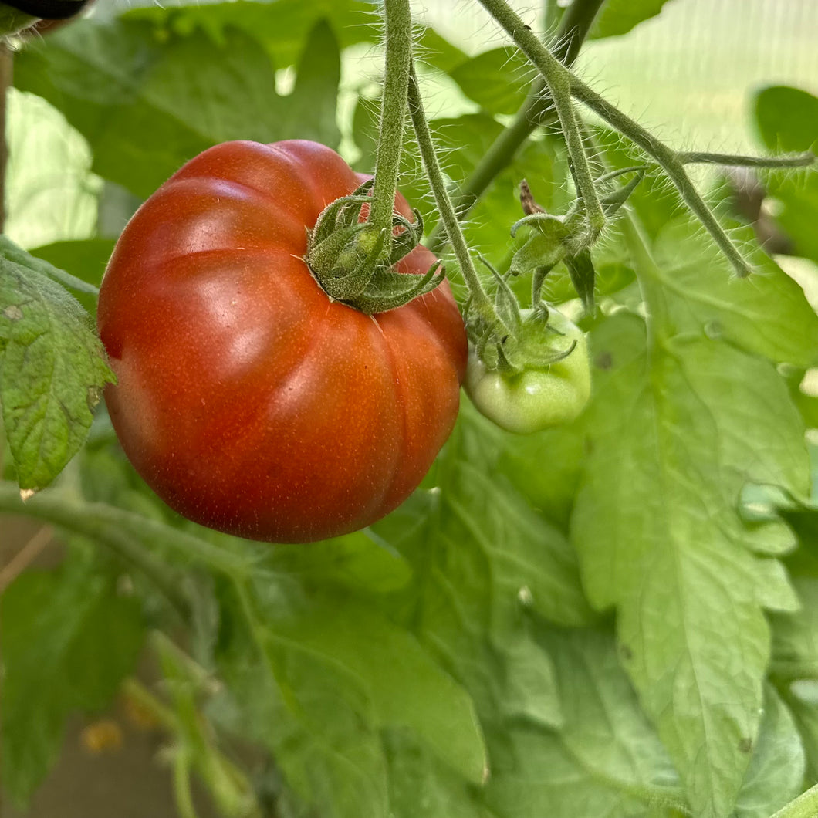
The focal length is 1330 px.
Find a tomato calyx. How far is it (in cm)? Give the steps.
Location: (366, 255)
Edge pixels: (317, 221), (422, 295)
Size in the image = √((422 − 317)² + (295 − 221)²) = 128 px
True size ≈ 2.9 cm
Depth = focal length × true size ÷ size in the image = 1330 × 2.9 ÷ 128 = 30.1 cm
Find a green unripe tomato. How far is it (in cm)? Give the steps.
Location: (534, 387)
Edge pixels: (478, 410), (589, 366)
Size in the image = √((589 − 478)² + (410 − 366)²) = 119 px
True size ≈ 3.0 cm
Depth = focal length × true size ÷ size in the image = 1330 × 3.0 ÷ 119 = 33.5 cm
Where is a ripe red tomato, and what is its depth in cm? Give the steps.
Location: (268, 356)
Edge pixels: (173, 176), (363, 526)
Size in the image = √((363 − 173)² + (526 − 176)²) = 398 px
True size ≈ 9.0 cm
Depth = focal length × true size ÷ size in the image = 1330 × 9.0 ÷ 398 = 30.1 cm
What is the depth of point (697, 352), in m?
0.408
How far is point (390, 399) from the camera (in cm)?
30.0
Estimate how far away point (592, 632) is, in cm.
43.4
